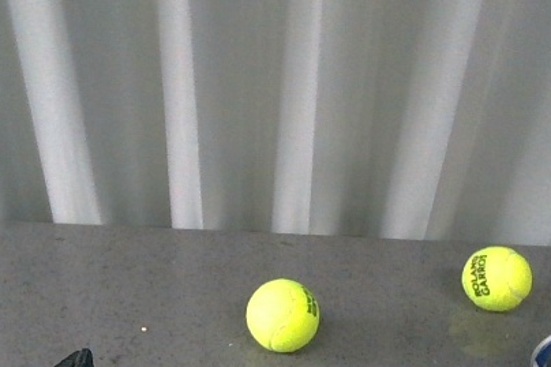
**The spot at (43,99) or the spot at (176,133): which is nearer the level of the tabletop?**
spot at (176,133)

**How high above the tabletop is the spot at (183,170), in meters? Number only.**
0.080

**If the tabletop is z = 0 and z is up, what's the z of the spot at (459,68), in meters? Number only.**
0.224

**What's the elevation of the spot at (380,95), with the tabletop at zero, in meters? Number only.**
0.181

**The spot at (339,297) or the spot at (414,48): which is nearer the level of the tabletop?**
spot at (339,297)

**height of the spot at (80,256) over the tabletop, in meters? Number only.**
0.000

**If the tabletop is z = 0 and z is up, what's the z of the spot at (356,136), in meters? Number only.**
0.132

